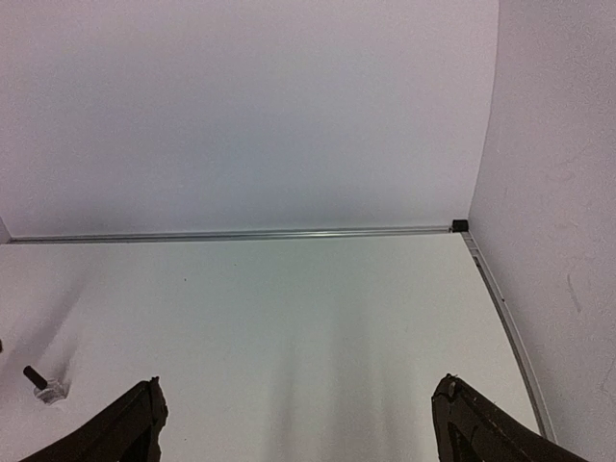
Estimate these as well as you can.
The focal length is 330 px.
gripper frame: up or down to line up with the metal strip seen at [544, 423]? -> Down.
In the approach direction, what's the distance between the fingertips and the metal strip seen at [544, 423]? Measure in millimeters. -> 76 mm.
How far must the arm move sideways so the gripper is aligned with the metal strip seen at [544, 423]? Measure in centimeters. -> Right by 27 cm.
